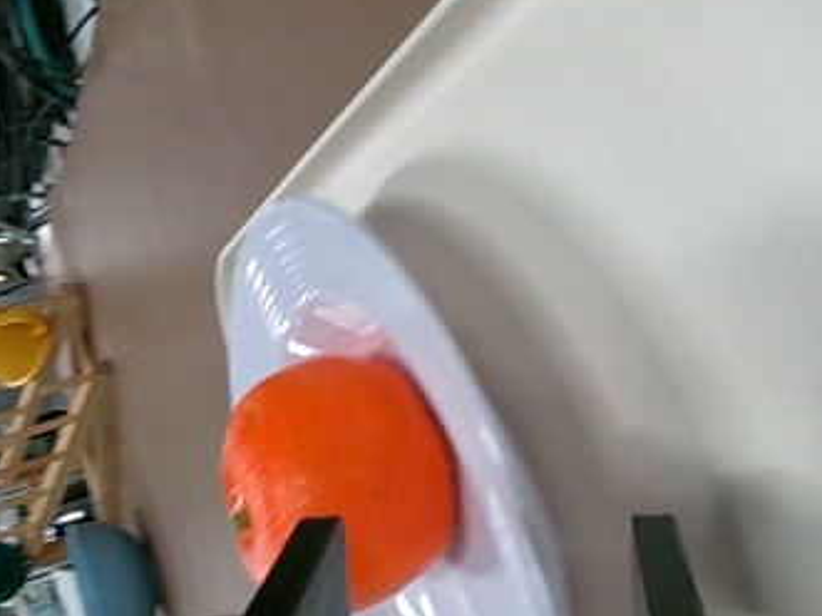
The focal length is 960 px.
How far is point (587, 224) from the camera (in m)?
0.215
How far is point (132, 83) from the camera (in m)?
0.584
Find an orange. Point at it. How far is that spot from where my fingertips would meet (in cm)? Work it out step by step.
Where the fingertips would meet: at (486, 560), depth: about 16.4 cm
Orange: at (336, 435), depth: about 26.3 cm
Forward = object depth - fingertip depth = 26.3 - 16.4 = 9.9 cm
Right of the fingertips: about -4.8 cm
Down from the fingertips: about 0.2 cm
Distance = sqrt(forward^2 + right^2 + down^2) = sqrt(9.9^2 + (-4.8)^2 + 0.2^2) = 11.0 cm
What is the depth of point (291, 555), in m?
0.142
